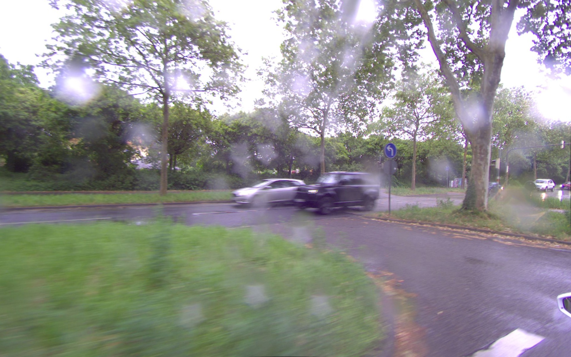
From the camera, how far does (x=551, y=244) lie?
23.3ft

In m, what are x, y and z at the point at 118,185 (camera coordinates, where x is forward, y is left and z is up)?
(20.41, 11.76, -0.34)

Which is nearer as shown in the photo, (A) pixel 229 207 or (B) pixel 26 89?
(A) pixel 229 207

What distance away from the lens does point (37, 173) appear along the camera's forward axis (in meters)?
19.1

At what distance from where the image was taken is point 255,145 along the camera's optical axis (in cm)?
2462

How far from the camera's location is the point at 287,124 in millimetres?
24413

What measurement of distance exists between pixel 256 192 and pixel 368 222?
23.1ft

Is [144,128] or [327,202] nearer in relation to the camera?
[327,202]

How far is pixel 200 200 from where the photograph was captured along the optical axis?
16305 millimetres

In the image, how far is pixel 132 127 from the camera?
811 inches

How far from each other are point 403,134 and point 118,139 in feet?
90.7

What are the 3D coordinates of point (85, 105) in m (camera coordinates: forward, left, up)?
(18.01, 12.45, 4.42)

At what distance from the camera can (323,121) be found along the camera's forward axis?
23.3 meters

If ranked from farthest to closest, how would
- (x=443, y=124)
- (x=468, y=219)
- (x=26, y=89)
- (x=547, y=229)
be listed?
1. (x=443, y=124)
2. (x=26, y=89)
3. (x=468, y=219)
4. (x=547, y=229)

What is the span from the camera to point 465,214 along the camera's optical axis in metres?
10.1

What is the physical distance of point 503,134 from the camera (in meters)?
38.5

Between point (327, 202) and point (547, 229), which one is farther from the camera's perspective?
point (327, 202)

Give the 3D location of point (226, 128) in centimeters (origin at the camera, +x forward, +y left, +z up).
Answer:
(2505, 525, 431)

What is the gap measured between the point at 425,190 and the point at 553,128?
33.5 metres

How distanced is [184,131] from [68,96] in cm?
976

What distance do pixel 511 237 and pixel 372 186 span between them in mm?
5127

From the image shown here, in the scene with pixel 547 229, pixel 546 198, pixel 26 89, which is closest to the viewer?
pixel 547 229

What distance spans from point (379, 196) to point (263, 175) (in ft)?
52.9
